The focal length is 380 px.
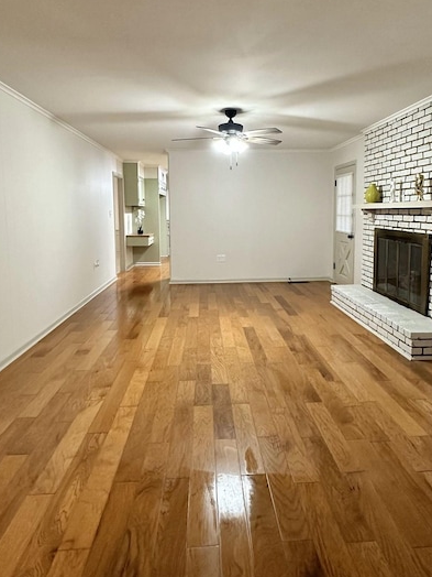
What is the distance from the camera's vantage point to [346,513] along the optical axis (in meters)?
1.76

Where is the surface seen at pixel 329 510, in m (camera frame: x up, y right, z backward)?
(-0.96, 0.51, -1.78)

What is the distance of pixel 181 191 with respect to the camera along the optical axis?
21.8 ft

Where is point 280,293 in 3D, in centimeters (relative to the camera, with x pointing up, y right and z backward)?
(-3, 107, -612)

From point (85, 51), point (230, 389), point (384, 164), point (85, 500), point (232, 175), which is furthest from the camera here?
point (232, 175)

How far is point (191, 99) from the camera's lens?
3.45 metres

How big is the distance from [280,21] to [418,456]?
2.53 m

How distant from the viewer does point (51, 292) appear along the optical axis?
14.4 ft

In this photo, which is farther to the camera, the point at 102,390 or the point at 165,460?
the point at 102,390

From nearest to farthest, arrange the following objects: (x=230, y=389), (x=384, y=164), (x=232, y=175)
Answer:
(x=230, y=389)
(x=384, y=164)
(x=232, y=175)

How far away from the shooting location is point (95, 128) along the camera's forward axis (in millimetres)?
4780

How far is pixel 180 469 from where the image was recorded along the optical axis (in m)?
2.08

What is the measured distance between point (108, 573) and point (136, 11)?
2.55 m

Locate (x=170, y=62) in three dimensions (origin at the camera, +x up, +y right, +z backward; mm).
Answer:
(1656, -324, -2559)

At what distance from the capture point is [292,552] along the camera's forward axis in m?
1.59

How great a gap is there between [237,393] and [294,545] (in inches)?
50.9

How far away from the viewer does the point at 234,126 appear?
12.8 feet

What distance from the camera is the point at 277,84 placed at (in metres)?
3.02

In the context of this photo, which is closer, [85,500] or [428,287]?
[85,500]

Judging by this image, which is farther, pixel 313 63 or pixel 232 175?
pixel 232 175

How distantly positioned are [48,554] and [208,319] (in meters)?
3.25

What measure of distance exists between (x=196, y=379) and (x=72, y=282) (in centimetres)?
273

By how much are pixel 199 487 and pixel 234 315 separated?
306cm
